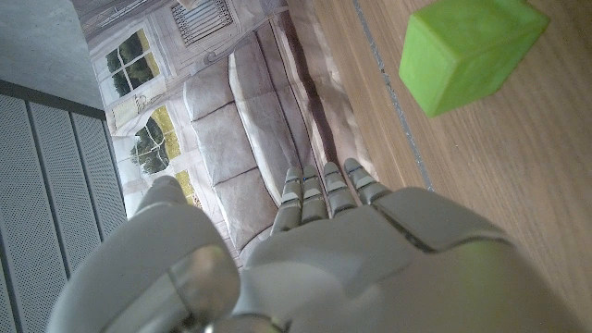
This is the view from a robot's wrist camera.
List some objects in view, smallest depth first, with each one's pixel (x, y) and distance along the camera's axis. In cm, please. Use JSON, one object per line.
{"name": "green block", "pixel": [457, 53], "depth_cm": 13.2}
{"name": "gray perforated metal panel", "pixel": [78, 231], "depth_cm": 116.0}
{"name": "gray perforated metal panel", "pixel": [106, 197], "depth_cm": 134.5}

